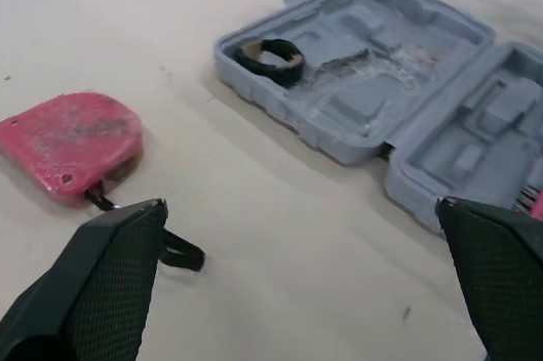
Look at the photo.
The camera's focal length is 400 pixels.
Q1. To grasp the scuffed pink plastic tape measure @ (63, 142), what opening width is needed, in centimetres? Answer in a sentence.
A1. The real width of the scuffed pink plastic tape measure @ (63, 142) is roughly 5.6 cm.

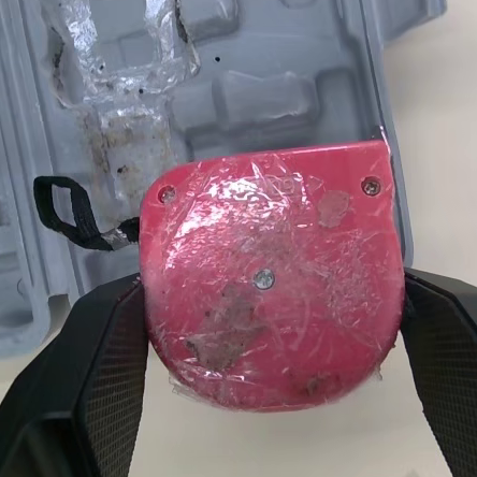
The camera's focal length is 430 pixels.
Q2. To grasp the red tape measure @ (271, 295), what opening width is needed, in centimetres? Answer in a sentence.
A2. The real width of the red tape measure @ (271, 295) is roughly 5.5 cm.

